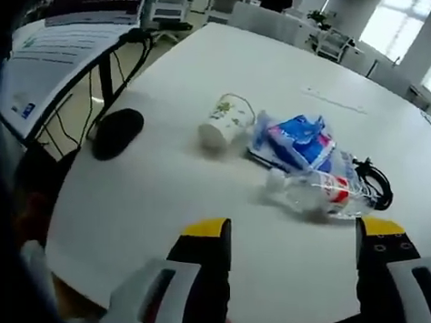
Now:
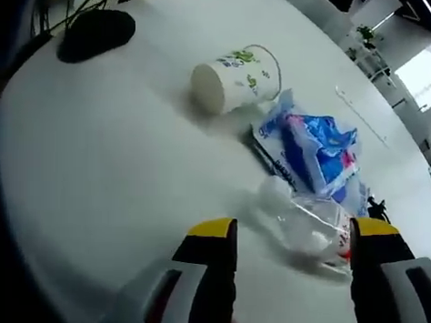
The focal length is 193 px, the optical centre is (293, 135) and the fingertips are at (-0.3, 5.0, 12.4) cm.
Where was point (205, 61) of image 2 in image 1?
[203, 121]
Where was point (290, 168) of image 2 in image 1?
[282, 161]
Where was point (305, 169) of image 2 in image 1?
[292, 158]
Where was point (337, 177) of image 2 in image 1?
[319, 156]
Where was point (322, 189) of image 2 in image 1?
[308, 167]
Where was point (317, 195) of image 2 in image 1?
[306, 171]
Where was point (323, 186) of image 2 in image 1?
[307, 165]
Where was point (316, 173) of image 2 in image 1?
[299, 158]
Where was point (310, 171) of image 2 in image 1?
[295, 158]
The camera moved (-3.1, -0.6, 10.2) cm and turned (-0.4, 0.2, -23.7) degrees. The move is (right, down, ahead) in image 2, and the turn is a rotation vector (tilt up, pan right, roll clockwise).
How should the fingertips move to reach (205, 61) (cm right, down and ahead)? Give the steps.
Same point in image 1: (203, 121)
Lens distortion: too large to triangulate
Estimated depth ≈ 21.6 cm
Right of the camera ≈ -11.4 cm
Down from the camera ≈ -9.6 cm
Offset = (right, down, depth) − fingertips = (-11.4, -9.6, 21.6) − (-0.3, 5.0, 12.4) = (-11.1, -14.6, 9.2) cm
Between the fingers? no
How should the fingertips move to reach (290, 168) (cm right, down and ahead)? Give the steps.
Same point in image 1: (282, 161)
Lens distortion: small
Without the rotation = (282, 161) rotated by (0.4, -0.2, 23.7) degrees = (272, 153)
Disparity in x = 272 − 290 = -18 px
Pixels from centre = 272 − 293 = -21 px
Depth = (focal length × move right − pixels from centre × move ahead) ÷ disparity = (193 × (-3.1) − (-21) × 10.2) ÷ (-18) = (-598.3 − (-214.2)) ÷ (-18) = -384.1 ÷ (-18) = 21.3 cm
Right of the camera = (x − centre x) × depth ÷ focal length = (290 − 293) × 21.3 ÷ 193 = -0.3 cm
Down from the camera = (y − centre y) × depth ÷ focal length = (168 − 135) × 21.3 ÷ 193 = 3.6 cm
Offset = (right, down, depth) − fingertips = (-0.3, 3.6, 21.3) − (-0.3, 5.0, 12.4) = (0.0, -1.4, 8.9) cm
Between the fingers? no
